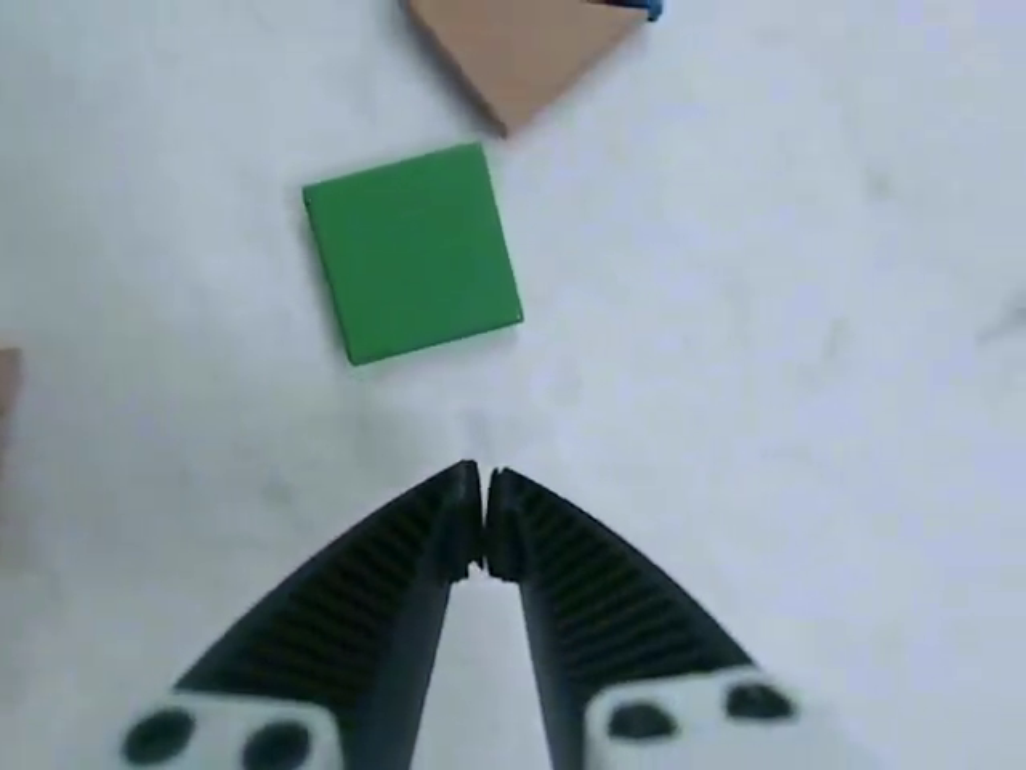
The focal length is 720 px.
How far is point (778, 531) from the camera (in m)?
0.160
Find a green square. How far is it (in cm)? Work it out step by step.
Position in the image: (414, 251)
Edges: (390, 164), (437, 343)
Size in pixels = √((437 − 390)² + (343 − 164)²) = 185 px
Actual size ≈ 3.5 cm
Distance = focal length × actual size / size in pixels = 720 × 3.5 / 185 = 13.6 cm
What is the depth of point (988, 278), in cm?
15.6
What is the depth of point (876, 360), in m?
0.157
